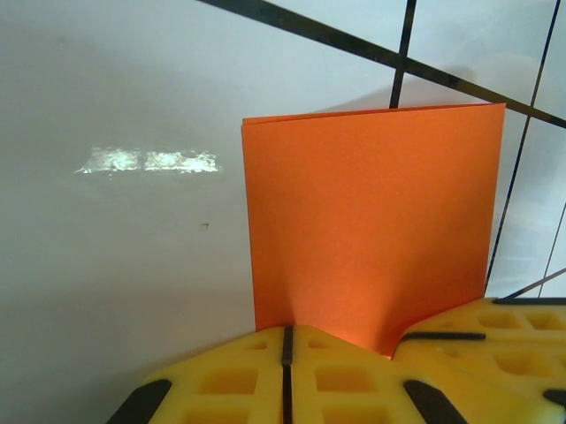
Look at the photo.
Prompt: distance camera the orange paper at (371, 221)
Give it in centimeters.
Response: 9.6 cm.

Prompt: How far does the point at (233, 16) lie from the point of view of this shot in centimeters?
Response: 6.4 cm.

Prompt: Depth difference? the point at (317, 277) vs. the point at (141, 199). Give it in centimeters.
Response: 3.0 cm.

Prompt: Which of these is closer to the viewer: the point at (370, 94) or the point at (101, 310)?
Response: The point at (101, 310).

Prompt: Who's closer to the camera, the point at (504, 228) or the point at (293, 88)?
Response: The point at (293, 88).

